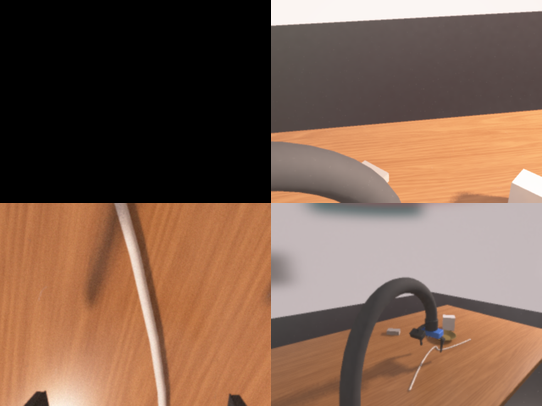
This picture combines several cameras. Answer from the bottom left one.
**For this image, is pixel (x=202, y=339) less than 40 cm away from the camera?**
Yes

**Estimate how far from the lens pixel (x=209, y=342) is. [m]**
0.153 m

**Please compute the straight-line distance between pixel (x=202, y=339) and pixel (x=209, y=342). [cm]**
0.6 cm

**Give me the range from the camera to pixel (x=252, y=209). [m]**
0.123 m

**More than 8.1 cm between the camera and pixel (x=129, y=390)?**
Yes

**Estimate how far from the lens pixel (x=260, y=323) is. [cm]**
14.6 cm

